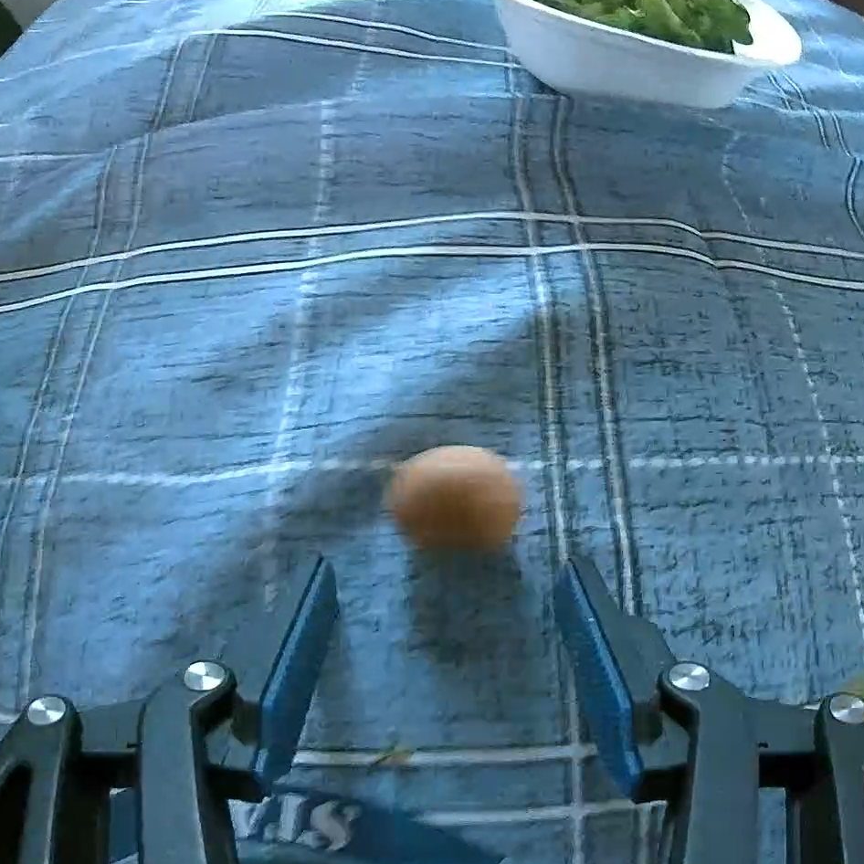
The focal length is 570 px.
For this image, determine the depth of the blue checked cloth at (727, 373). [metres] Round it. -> 0.15
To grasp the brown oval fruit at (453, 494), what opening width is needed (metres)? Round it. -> 0.03
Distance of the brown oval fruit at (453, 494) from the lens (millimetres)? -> 115
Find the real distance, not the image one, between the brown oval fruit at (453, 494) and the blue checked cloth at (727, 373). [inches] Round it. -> 4
